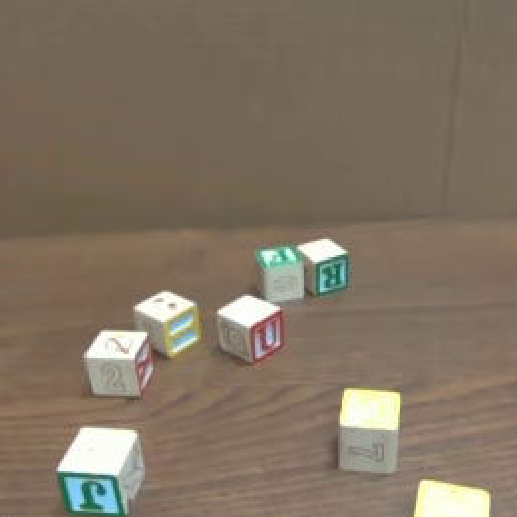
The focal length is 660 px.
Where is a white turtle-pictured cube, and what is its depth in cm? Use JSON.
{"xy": [101, 465], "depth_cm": 30.4}
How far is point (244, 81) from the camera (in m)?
0.572
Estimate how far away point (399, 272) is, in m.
0.534
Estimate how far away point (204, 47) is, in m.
0.559
